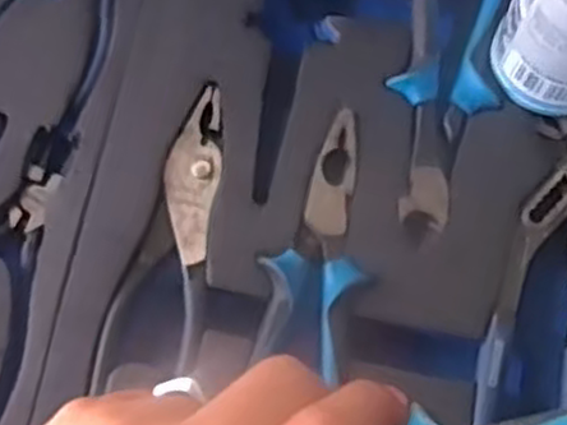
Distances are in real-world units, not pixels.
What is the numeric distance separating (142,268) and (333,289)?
3.86 inches

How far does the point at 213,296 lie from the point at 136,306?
4.0 cm

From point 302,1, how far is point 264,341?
0.187 m

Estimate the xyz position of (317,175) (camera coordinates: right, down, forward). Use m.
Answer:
(0.018, -0.019, 0.470)

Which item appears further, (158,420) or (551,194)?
(551,194)

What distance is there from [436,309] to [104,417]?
238 millimetres

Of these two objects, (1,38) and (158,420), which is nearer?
(158,420)

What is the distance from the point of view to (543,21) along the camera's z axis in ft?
1.351

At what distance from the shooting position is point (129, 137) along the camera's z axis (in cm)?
47.2

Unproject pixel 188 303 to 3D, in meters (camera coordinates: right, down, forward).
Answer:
(-0.048, 0.046, 0.454)

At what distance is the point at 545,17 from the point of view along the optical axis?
1.338 ft

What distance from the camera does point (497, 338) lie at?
45.1 centimetres

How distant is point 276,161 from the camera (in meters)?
0.471

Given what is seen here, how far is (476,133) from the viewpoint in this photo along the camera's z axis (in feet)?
1.561

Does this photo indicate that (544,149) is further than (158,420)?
Yes

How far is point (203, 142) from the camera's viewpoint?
1.557 feet

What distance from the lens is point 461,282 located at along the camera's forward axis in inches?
18.02

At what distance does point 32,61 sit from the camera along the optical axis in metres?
0.482

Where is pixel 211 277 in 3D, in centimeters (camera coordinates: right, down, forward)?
(-3.7, 3.3, 45.5)

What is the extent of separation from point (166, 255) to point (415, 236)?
0.419ft

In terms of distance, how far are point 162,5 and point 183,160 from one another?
0.086m
